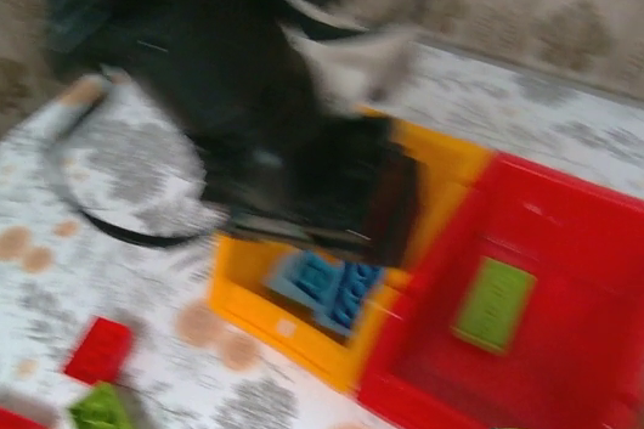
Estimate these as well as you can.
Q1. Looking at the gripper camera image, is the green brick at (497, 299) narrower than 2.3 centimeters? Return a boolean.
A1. False

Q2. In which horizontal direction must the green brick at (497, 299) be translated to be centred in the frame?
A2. Left.

